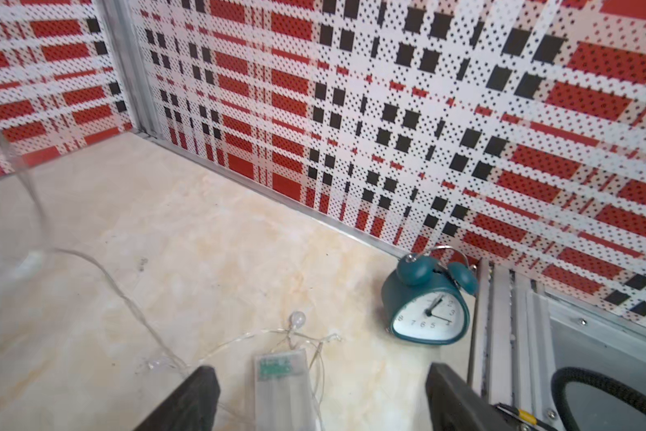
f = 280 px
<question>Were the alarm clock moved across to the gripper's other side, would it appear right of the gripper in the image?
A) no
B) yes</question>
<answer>A) no</answer>
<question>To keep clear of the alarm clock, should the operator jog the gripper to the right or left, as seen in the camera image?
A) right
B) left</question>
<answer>B) left</answer>
